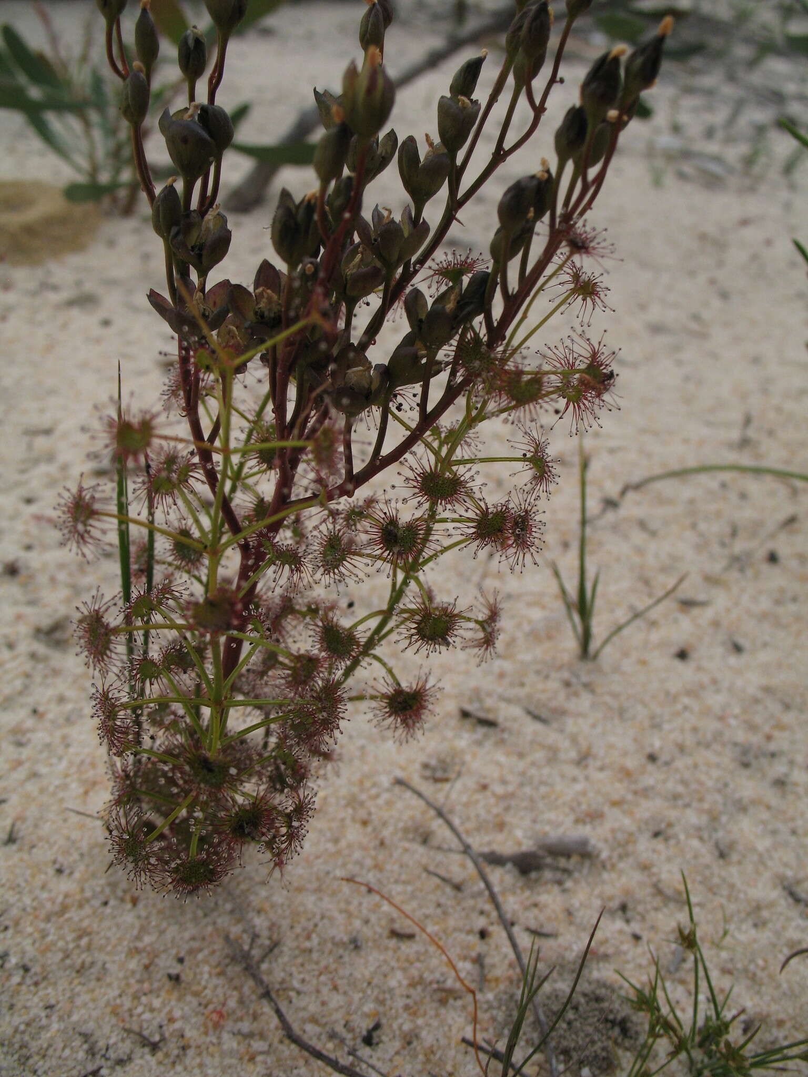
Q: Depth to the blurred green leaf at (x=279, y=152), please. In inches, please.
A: Its depth is about 8.7in.
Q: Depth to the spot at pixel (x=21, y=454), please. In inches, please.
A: Its depth is about 6.9in.
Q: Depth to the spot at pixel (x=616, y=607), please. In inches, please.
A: Its depth is about 6.5in.
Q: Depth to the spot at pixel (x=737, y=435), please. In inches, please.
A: Its depth is about 8.0in.
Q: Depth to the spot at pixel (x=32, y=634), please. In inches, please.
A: Its depth is about 5.8in.
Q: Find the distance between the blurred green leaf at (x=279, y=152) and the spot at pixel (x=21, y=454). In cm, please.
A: Around 8.1cm.
